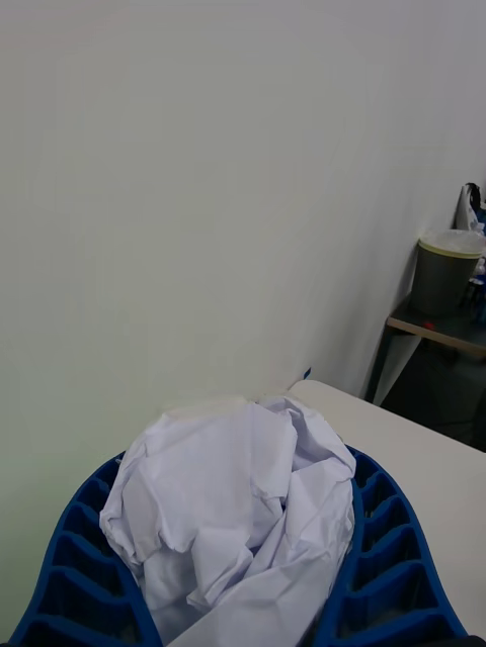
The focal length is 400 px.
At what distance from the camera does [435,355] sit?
7.881ft

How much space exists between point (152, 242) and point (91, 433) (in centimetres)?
18.2

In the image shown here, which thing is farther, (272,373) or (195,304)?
(272,373)

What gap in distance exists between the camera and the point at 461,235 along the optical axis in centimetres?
128.8

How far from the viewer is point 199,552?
0.266ft

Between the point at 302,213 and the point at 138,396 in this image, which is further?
the point at 302,213

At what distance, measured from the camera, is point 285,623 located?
0.08m

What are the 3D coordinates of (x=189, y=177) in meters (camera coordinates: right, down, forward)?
(-0.046, -0.133, 0.355)

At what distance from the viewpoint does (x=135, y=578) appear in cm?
8.5

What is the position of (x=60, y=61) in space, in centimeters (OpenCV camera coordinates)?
(-10.7, -15.6, 23.3)

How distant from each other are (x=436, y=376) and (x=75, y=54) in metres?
2.34

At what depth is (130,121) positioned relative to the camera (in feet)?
0.94

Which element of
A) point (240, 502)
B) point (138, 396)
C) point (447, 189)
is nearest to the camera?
point (240, 502)

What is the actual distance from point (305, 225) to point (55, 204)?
395 millimetres

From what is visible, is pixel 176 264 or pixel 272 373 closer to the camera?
pixel 176 264

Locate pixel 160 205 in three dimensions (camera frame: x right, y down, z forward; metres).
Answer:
(-0.069, -0.102, 0.338)

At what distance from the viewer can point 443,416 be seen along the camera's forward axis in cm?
191.0

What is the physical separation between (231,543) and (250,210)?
16.19 inches

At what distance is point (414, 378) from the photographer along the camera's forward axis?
2.19 metres

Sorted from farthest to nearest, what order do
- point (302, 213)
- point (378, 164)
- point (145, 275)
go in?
1. point (378, 164)
2. point (302, 213)
3. point (145, 275)

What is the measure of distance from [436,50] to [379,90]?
0.998 feet

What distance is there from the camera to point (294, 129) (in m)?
0.47

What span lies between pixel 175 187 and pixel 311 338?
19.16 inches
